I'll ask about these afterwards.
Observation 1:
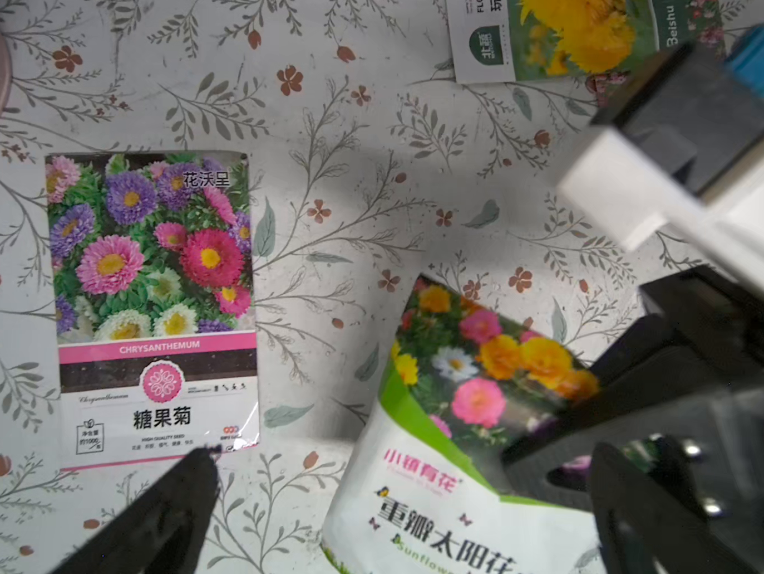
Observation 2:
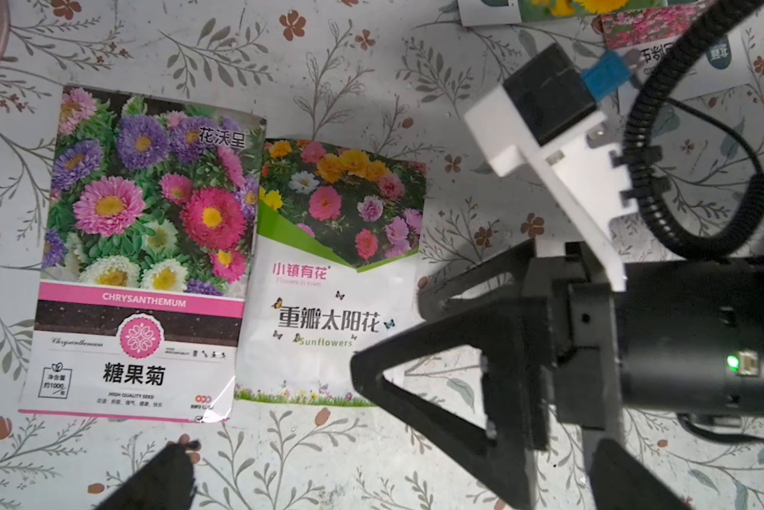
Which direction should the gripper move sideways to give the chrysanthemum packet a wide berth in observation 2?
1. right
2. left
1. right
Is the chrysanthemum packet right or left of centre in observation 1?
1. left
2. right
1. left
